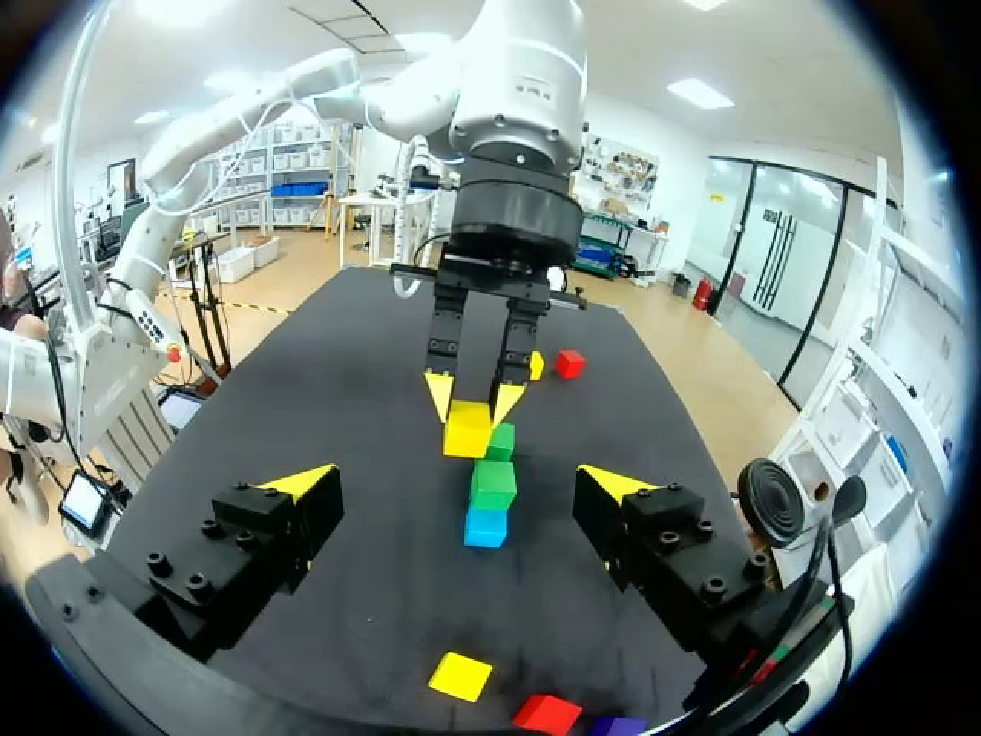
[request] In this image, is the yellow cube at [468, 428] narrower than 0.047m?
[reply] yes
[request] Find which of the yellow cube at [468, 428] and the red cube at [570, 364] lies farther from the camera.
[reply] The red cube is further.
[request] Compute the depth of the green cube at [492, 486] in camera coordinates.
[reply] It's roughly 0.227m from the lens.
